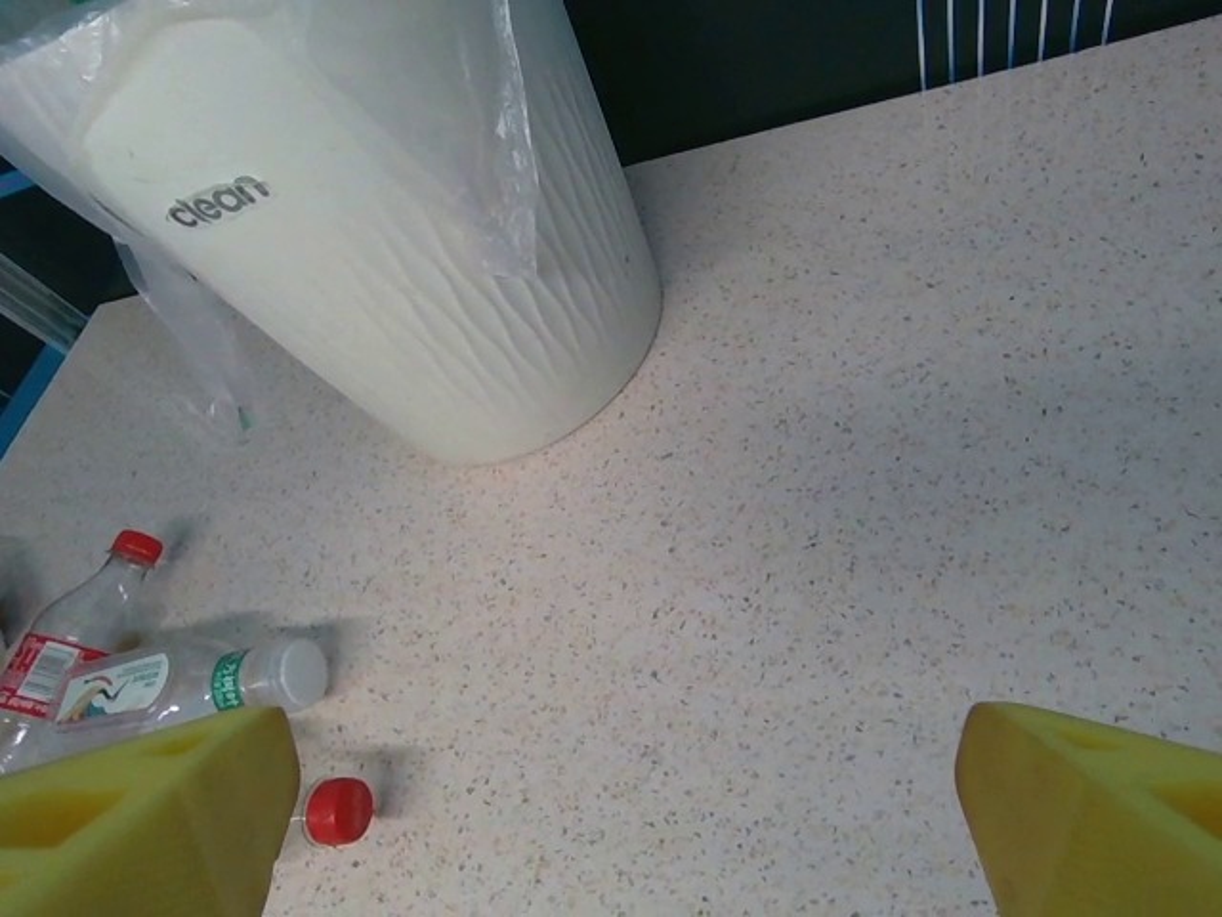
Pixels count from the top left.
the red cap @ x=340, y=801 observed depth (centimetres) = 35.3
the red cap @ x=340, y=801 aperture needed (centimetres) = 3.1
